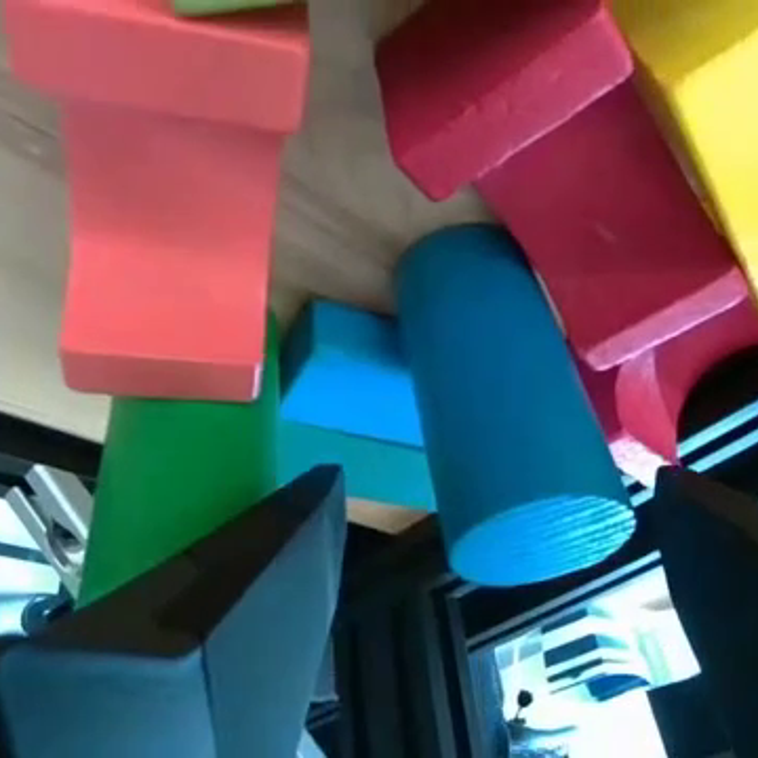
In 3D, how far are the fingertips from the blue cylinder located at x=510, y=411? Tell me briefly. From the end effector fingertips to the blue cylinder located at x=510, y=411 it is 14 millimeters.
